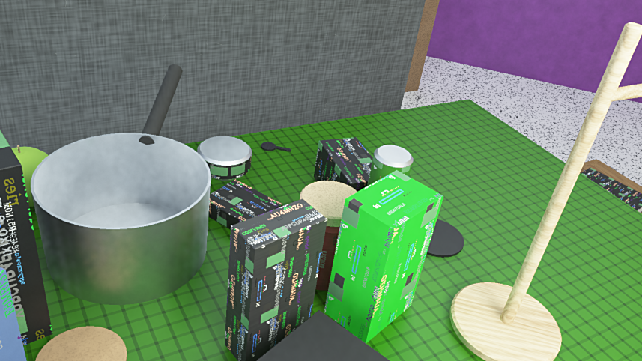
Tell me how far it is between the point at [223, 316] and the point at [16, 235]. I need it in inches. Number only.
9.6
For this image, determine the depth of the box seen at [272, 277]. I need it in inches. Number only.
22.4
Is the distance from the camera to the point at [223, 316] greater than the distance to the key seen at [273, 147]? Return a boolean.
False
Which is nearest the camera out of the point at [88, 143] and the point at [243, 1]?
point at [88, 143]
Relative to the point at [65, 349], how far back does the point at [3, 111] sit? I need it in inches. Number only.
16.5
